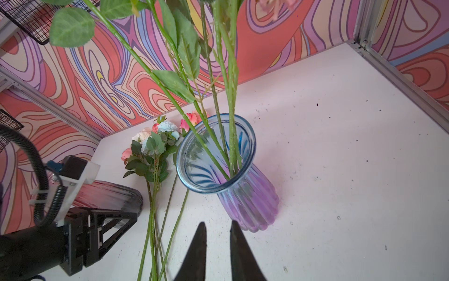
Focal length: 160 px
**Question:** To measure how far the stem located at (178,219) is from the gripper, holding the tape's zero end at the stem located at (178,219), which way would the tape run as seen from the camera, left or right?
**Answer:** right

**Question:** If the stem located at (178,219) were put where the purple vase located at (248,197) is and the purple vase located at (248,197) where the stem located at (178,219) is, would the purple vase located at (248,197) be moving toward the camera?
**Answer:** no

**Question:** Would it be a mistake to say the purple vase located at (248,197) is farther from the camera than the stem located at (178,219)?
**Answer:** yes

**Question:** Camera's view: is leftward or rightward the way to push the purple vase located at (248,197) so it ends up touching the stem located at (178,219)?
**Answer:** leftward

